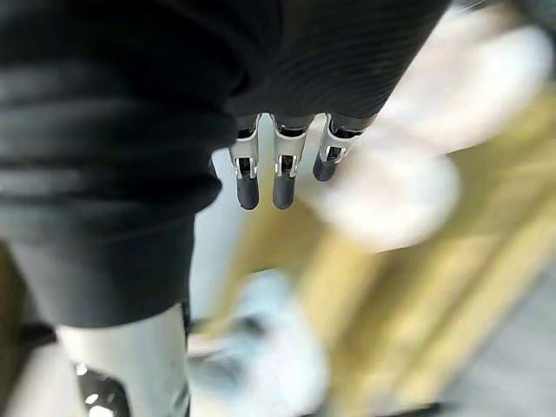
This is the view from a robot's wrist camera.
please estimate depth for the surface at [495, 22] 21.8 centimeters
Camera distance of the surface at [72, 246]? 4.4 centimeters
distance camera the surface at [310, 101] 7.2 centimeters
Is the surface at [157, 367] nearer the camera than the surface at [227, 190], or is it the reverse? the surface at [157, 367]
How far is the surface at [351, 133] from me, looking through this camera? 10.4 centimeters
